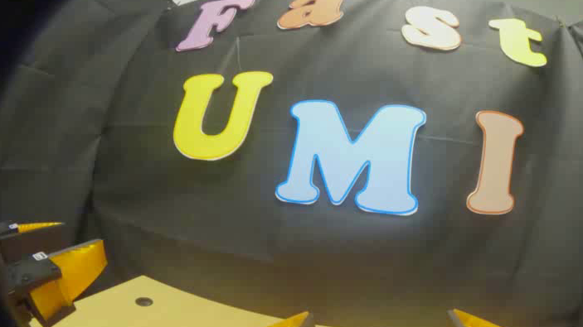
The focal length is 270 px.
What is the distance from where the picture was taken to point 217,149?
71.7 centimetres

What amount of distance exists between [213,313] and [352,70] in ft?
2.610

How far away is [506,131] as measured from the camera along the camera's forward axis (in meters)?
0.496

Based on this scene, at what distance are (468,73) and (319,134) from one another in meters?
0.444

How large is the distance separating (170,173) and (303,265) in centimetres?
49.1

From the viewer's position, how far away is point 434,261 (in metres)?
0.509

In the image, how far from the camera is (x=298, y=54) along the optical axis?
716 mm

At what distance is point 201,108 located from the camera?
76.6 cm

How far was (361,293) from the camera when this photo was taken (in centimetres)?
54.5

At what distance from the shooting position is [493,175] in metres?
0.494

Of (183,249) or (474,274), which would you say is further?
(183,249)

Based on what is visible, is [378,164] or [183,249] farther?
[183,249]

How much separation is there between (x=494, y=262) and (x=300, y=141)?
1.975ft

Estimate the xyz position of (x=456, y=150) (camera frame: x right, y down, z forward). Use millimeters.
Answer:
(382, -47, 537)

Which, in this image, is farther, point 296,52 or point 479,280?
point 296,52

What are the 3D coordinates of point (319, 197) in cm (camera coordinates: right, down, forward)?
(6.4, 9.0, 61.6)

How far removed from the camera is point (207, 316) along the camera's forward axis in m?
0.543

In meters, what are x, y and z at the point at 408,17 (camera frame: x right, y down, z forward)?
(0.299, -0.528, 0.645)

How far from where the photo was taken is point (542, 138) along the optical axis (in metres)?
0.462

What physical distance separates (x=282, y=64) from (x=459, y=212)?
65.4cm

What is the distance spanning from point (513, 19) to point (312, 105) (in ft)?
2.550
